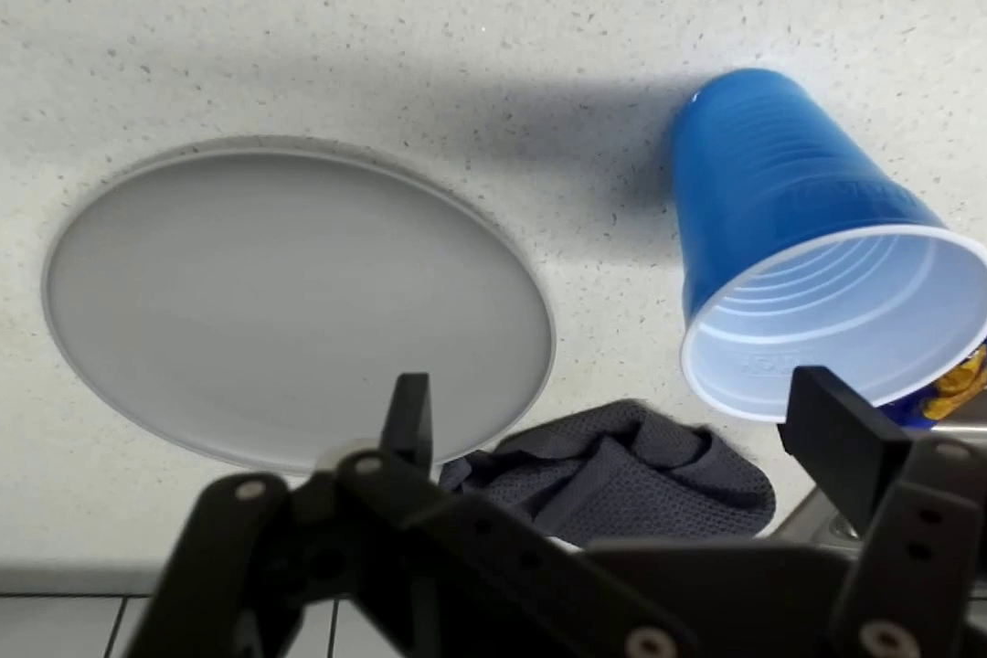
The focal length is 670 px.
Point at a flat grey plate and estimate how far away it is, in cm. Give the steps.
Pixel: (286, 302)
Opposite edges: (42, 306), (549, 306)
Size in pixels = 549 - 42 = 507 px
Physical size ≈ 26.4 cm
Depth = focal length · physical size / size in pixels = 670 · 26.4 / 507 = 34.9 cm
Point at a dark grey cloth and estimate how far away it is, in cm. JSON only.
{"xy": [633, 485], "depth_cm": 43.2}
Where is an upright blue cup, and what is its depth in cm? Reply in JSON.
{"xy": [761, 174], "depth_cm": 20.9}
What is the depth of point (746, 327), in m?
0.259
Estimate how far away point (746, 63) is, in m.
0.258
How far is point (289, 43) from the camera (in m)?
0.254
